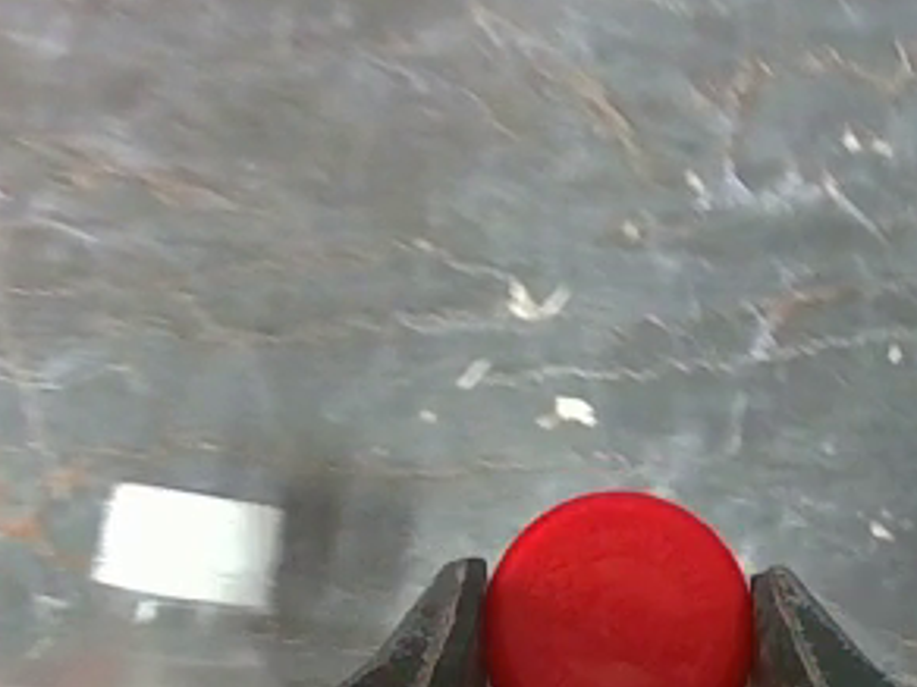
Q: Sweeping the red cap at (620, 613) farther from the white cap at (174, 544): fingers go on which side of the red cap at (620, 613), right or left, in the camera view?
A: left
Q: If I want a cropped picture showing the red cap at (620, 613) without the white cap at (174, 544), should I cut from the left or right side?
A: left
